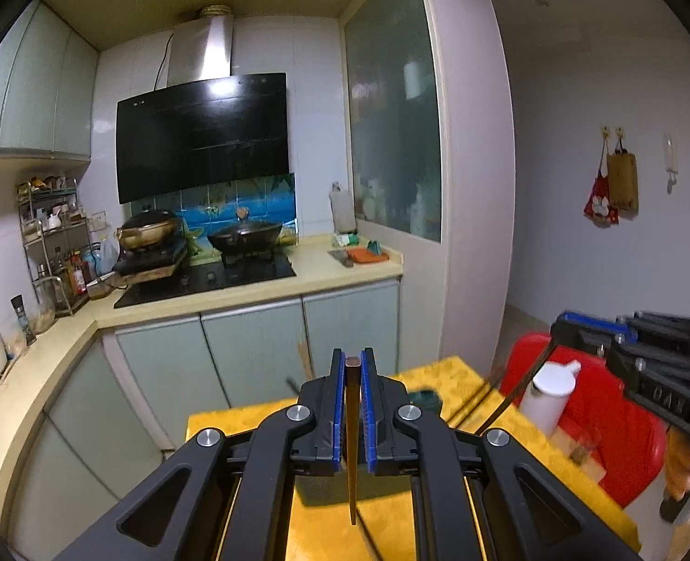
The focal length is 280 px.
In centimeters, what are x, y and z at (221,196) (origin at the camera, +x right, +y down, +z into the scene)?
(-61.0, -41.8, 127.9)

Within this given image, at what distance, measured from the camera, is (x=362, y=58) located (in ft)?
3.48

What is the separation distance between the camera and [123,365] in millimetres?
810

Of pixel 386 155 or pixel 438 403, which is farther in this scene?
pixel 386 155

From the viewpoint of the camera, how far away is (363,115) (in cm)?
118.9

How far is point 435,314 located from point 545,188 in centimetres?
157.5

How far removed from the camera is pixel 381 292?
1.09 metres

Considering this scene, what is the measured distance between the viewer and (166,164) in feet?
3.37

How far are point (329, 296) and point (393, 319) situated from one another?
0.31 meters

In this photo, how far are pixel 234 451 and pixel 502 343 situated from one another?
2.15m

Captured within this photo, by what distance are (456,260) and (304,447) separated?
2.746 feet

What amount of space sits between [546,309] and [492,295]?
137.5 centimetres

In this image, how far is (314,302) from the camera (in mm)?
1003

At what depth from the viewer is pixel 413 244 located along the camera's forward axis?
0.98 meters

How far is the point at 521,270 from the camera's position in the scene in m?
2.02

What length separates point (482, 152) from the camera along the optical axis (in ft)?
2.42

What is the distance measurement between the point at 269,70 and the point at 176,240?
0.98m

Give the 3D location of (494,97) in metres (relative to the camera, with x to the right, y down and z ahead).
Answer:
(0.483, -0.601, 0.690)

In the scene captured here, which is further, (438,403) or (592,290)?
(592,290)

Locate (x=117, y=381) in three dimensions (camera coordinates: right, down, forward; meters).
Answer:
(-0.901, 0.388, 0.800)

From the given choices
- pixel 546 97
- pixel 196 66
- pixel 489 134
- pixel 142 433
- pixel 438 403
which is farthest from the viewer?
pixel 546 97

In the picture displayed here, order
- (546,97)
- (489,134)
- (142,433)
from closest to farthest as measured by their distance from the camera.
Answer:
(489,134) → (142,433) → (546,97)

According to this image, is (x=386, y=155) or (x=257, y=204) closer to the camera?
(x=386, y=155)
